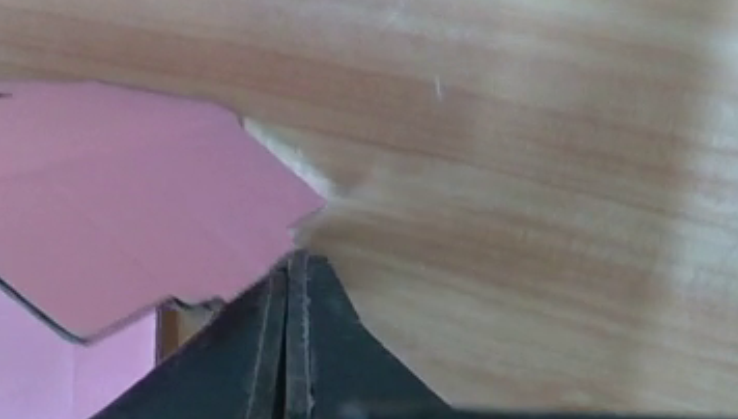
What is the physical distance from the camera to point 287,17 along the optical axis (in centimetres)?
14.3

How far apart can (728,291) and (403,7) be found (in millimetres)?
64

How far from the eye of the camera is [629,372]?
144 mm

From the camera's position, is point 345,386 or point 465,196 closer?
point 345,386

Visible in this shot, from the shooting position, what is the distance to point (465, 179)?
0.466 feet

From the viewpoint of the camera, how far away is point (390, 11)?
138 mm

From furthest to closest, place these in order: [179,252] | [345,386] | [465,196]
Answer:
[465,196]
[179,252]
[345,386]

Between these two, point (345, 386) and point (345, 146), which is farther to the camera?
point (345, 146)

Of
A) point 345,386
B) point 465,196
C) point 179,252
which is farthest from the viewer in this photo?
point 465,196

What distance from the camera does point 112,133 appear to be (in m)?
0.131

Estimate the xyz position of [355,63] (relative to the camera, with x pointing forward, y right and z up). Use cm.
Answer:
(14.2, -0.2, 2.3)

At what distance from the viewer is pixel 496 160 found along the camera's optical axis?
0.140 meters

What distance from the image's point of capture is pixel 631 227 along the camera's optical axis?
13.7 centimetres

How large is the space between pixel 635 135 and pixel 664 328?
0.030m

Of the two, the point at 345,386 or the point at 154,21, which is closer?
the point at 345,386

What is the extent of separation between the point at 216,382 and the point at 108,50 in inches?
3.30

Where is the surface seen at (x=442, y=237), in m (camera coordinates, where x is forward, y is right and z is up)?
(0.146, 0.011, -0.004)

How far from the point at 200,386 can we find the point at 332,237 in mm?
65

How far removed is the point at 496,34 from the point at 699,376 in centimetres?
6.0

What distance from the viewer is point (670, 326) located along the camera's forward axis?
0.140 metres

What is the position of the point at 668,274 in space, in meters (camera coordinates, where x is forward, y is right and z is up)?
(0.138, 0.044, -0.010)

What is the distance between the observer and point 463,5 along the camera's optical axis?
135 millimetres

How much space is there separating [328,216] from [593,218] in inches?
1.67
